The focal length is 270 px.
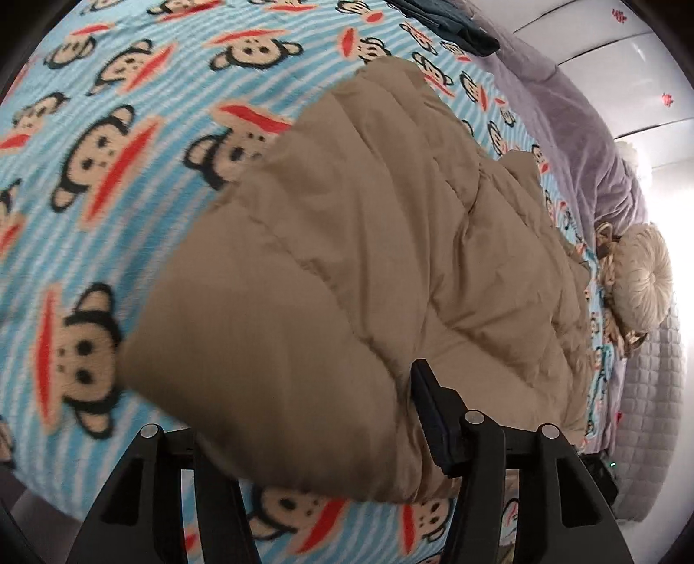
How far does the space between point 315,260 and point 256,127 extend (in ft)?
0.397

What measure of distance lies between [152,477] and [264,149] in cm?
17.6

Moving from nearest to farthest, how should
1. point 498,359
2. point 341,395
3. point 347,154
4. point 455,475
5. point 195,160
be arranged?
point 455,475 < point 341,395 < point 347,154 < point 195,160 < point 498,359

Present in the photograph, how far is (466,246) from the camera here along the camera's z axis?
0.464 feet

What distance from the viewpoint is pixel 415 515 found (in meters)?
0.164

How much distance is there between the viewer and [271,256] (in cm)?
8.7

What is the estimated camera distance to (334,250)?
9.7 cm

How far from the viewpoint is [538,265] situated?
166 mm

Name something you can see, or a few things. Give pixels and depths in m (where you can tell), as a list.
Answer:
- round pleated cushion (641,277)
- dark teal garment (451,21)
- blue-and-white striped blanket (87,182)
- grey-lilac quilt (581,129)
- tan padded coat (356,269): 0.100 m

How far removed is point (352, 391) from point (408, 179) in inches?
3.89

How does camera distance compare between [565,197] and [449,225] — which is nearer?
[449,225]

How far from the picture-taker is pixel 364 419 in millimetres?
85

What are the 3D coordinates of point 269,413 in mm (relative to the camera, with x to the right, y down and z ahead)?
(-23, 34, 71)

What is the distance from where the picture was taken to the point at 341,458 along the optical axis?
0.260ft

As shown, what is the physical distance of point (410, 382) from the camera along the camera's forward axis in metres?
0.105

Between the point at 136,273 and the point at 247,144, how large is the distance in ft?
0.332

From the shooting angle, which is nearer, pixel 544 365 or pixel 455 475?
pixel 455 475

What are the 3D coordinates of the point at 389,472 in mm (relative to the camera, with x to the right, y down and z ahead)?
(16, 70, 90)
